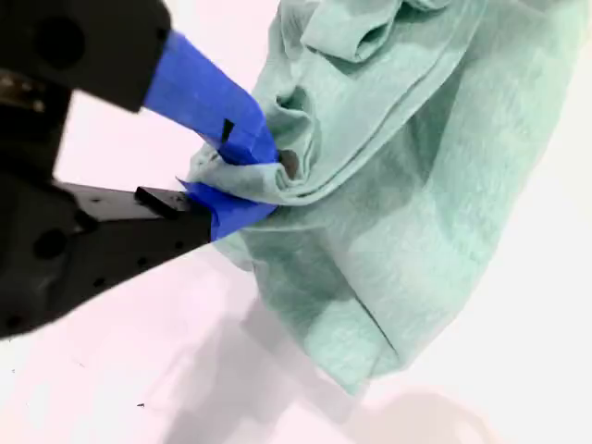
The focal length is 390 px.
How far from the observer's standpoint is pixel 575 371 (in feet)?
0.405

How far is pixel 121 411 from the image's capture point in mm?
220

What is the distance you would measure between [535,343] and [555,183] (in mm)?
58

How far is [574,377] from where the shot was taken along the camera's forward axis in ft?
0.404

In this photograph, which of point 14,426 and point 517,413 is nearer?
point 517,413

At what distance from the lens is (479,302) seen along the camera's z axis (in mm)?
140

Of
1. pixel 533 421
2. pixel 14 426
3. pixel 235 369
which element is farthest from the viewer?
pixel 14 426

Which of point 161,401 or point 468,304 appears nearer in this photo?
point 468,304

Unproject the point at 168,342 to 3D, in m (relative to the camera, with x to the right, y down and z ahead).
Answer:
(-0.078, 0.075, 0.214)

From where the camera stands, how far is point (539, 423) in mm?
125

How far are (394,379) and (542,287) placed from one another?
6.3 cm

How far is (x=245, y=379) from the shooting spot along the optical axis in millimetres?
184

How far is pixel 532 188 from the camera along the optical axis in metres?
0.140

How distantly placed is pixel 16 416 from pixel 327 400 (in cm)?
23.0

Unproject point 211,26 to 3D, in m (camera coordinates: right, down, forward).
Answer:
(-0.067, -0.132, 0.259)

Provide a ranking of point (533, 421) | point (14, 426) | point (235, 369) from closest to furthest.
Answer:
1. point (533, 421)
2. point (235, 369)
3. point (14, 426)

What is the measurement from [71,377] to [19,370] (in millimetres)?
53

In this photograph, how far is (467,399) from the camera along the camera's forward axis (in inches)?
5.36

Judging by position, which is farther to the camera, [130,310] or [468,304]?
[130,310]

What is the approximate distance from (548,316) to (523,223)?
0.034m

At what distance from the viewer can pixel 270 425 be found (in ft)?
0.566

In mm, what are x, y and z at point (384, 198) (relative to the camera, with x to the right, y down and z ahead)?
(24, -6, 142)

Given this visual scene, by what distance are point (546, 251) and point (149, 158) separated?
0.228 meters
